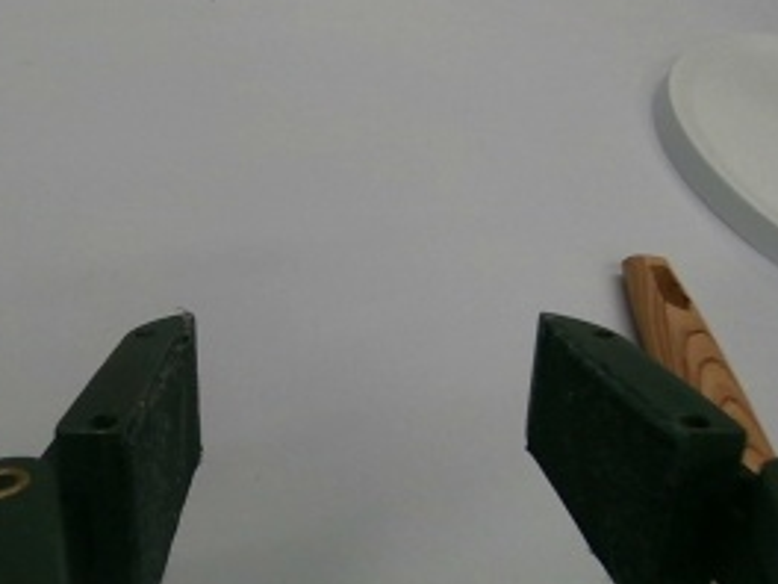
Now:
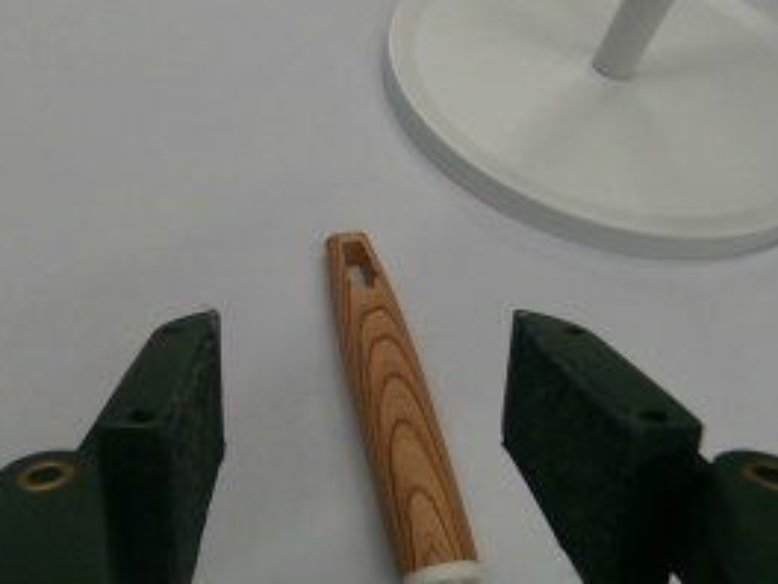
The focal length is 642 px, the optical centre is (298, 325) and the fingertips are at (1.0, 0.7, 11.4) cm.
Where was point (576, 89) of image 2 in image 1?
out of view
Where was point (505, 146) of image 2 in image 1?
out of view
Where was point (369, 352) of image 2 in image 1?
[698, 373]
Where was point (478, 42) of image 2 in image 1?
[760, 112]
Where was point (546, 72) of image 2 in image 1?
out of view
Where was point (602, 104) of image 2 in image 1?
out of view
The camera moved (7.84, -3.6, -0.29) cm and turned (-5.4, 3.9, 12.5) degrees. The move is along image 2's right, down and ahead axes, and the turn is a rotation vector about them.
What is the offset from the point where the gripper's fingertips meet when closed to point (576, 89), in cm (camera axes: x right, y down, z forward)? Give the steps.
In image 1: out of view, so can't triangulate
Depth by eye ≈ 27.9 cm
Right of the camera = (x - centre x) * depth / focal length = (576 - 298) * 27.9 / 642 = 12.1 cm
Down from the camera = (y - centre y) * depth / focal length = (89 - 325) * 27.9 / 642 = -10.3 cm
Offset = (right, down, depth) - fingertips = (12.1, -10.3, 27.9) - (1.0, 0.7, 11.4) = (11.1, -11.0, 16.5) cm
Is that point where the fingertips would close? no
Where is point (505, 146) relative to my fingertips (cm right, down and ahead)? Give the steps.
In image 1: out of view, so can't triangulate
Depth by eye ≈ 25.5 cm
Right of the camera = (x - centre x) * depth / focal length = (505 - 298) * 25.5 / 642 = 8.2 cm
Down from the camera = (y - centre y) * depth / focal length = (146 - 325) * 25.5 / 642 = -7.1 cm
Offset = (right, down, depth) - fingertips = (8.2, -7.1, 25.5) - (1.0, 0.7, 11.4) = (7.2, -7.8, 14.1) cm
Is that point where the fingertips would close? no
